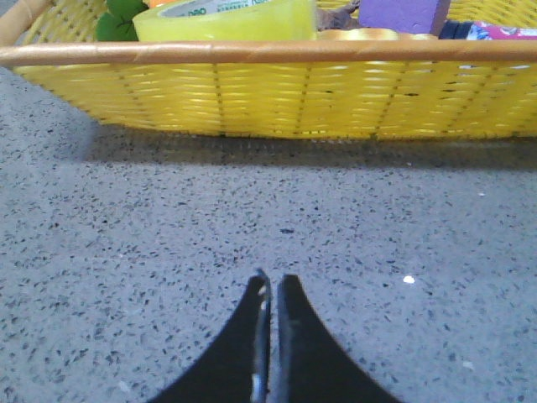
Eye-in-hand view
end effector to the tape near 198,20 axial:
14 centimeters
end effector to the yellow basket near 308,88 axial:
11 centimeters
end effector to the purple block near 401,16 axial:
26 centimeters
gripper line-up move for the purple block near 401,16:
11 centimeters to the right, 9 centimeters up
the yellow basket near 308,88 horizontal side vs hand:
right
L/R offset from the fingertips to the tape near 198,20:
4 centimeters to the left
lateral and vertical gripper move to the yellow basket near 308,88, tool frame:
2 centimeters to the right, 5 centimeters up
